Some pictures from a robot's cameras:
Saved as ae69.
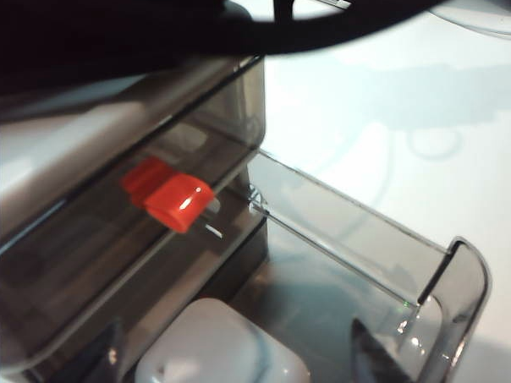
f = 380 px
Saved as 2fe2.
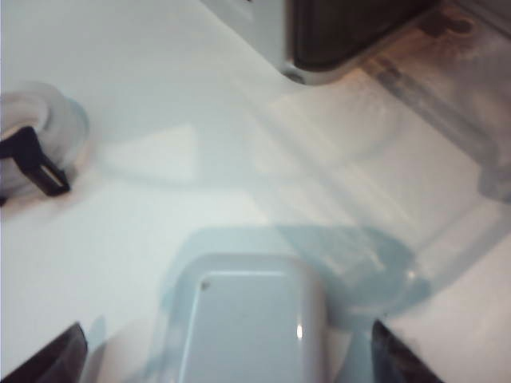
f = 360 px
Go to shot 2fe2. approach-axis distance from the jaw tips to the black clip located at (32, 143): 5.3 cm.
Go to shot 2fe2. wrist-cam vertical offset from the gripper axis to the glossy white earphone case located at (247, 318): Up by 0.7 cm.
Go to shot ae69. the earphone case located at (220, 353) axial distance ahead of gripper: 2.6 cm.
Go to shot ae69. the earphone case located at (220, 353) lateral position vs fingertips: Left by 1.0 cm.
